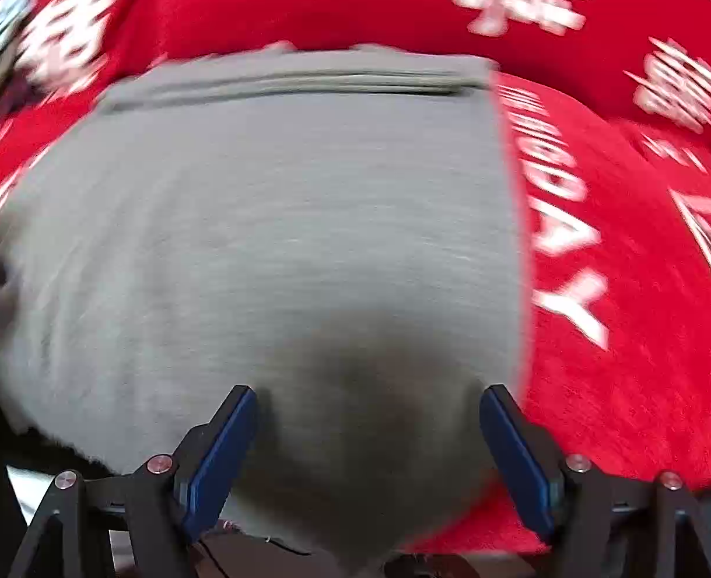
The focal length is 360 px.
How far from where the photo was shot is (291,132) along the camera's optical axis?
20.3 centimetres

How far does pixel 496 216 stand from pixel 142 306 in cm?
17.0

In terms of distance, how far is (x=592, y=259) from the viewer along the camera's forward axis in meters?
0.148

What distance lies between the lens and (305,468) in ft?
0.381

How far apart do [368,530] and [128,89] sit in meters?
0.427

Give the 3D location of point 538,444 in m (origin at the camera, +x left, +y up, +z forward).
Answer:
(-0.046, -0.039, 0.076)

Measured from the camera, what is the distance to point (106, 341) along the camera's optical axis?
13.5cm

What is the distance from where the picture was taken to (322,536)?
11.3 cm

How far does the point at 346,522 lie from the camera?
0.113 meters

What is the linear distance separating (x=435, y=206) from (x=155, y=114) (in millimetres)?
255

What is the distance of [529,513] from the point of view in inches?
2.58

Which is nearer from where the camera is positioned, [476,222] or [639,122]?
[476,222]

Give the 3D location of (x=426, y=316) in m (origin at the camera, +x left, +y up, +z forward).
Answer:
(-0.026, -0.010, 0.133)

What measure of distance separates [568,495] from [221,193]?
18.9 cm

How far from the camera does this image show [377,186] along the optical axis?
171mm

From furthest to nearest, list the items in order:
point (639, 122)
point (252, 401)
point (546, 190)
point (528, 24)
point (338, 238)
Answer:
1. point (639, 122)
2. point (528, 24)
3. point (546, 190)
4. point (338, 238)
5. point (252, 401)

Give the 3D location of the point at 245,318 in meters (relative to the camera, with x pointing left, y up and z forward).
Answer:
(0.043, -0.011, 0.136)

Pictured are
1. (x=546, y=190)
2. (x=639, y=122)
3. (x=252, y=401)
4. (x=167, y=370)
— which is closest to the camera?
(x=252, y=401)

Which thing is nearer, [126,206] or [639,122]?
[126,206]

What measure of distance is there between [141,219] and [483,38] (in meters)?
0.464

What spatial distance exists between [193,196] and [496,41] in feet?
1.456

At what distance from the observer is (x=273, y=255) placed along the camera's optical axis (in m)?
0.149

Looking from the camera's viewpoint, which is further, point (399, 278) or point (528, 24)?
point (528, 24)
